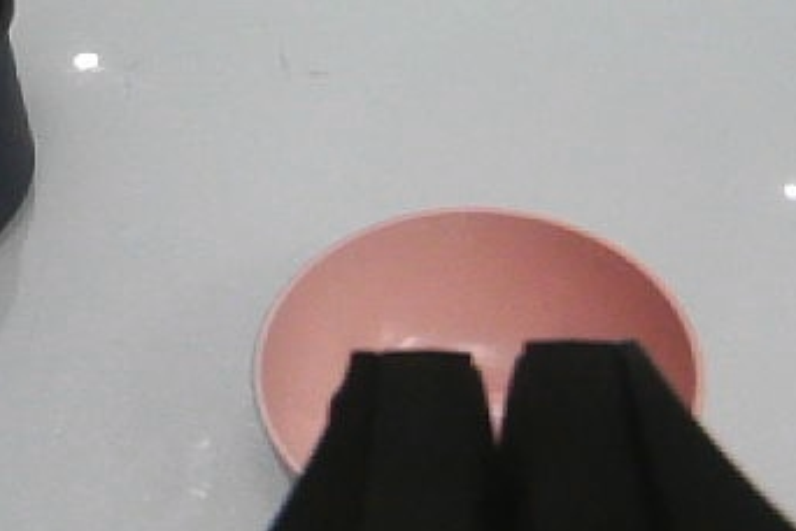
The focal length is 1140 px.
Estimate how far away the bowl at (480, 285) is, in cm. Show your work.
Actual span ~ 13.3 cm
Edge pixels: (257, 357), (669, 294)
Apparent span = sqrt((669 - 257)**2 + (357 - 294)**2) = 417 px
Distance = focal length * actual span / apparent span = 1140 * 13.3 / 417 = 36.4 cm
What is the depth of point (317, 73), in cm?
57.9
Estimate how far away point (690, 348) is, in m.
0.353
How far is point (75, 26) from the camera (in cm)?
60.8
